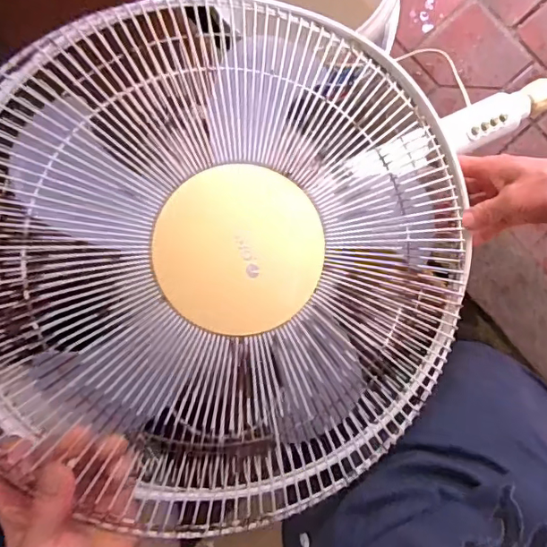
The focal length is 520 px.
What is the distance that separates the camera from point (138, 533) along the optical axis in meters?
0.439

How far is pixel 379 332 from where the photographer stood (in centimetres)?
42.6

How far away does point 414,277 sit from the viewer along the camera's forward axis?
428 millimetres

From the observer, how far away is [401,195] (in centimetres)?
43.0

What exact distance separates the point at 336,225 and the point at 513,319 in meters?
0.807

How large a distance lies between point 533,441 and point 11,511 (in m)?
0.406

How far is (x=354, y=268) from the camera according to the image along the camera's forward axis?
416 mm

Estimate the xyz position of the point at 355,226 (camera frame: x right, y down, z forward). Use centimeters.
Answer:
(7.1, -4.1, 41.7)

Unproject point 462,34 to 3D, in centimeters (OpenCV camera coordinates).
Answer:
(40.7, -51.4, 100.8)

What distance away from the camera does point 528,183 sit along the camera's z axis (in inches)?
17.12

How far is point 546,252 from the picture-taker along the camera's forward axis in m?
1.034

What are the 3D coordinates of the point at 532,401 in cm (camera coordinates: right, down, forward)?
(26.2, 12.5, 50.4)

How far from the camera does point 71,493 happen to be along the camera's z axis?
15.65 inches

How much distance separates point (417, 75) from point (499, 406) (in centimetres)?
80.9

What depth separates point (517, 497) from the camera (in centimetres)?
35.6
